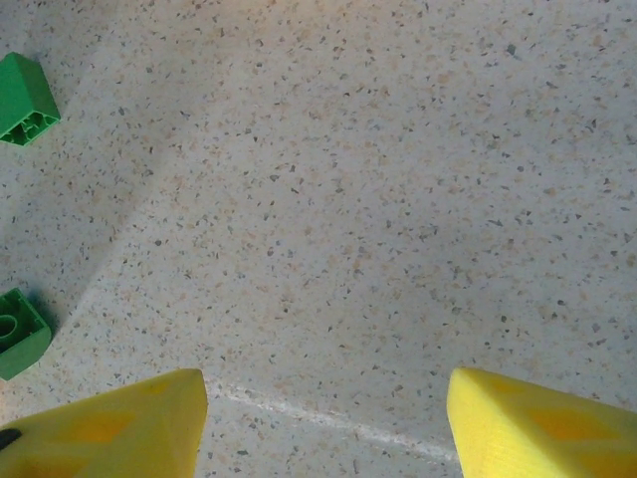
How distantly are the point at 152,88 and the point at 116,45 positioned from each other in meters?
0.035

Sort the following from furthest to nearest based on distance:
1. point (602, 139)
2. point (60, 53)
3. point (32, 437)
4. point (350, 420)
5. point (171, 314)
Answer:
1. point (60, 53)
2. point (171, 314)
3. point (350, 420)
4. point (602, 139)
5. point (32, 437)

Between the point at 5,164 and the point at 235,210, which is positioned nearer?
the point at 235,210

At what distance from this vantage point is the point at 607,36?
14.3 cm

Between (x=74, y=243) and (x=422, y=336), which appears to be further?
(x=74, y=243)

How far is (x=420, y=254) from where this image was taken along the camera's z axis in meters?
0.161

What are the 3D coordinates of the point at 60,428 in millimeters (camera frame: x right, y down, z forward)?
(-44, 31, 65)

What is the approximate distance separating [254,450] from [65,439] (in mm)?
135

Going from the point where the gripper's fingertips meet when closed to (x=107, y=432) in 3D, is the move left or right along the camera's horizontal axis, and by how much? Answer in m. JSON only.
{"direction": "left", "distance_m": 0.040}

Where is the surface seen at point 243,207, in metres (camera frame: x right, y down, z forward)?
(-0.036, -0.017, 0.185)

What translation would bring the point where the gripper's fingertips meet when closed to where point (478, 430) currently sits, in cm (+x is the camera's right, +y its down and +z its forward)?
(3.0, 0.3, -1.7)

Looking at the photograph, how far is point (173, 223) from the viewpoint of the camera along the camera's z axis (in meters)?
0.196

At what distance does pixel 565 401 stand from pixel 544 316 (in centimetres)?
8.7

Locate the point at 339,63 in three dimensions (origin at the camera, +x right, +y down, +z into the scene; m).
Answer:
(0.009, -0.080, 0.172)

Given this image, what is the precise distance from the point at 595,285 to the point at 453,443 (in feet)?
0.270

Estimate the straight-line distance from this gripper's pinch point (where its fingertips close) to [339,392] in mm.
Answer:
83

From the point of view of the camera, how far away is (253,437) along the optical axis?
18.2cm

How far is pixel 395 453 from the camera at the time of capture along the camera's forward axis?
0.162 m

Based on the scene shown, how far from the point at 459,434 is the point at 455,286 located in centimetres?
7.8

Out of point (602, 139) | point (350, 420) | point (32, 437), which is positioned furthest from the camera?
point (350, 420)

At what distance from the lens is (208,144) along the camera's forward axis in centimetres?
19.1

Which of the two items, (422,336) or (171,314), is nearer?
(422,336)

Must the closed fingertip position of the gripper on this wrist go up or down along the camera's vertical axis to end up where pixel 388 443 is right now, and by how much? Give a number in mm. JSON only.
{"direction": "down", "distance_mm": 50}

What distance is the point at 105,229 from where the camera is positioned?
0.209 meters

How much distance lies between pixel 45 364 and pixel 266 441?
0.140 metres

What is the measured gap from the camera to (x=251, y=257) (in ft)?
0.601

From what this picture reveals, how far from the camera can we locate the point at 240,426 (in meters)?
0.184
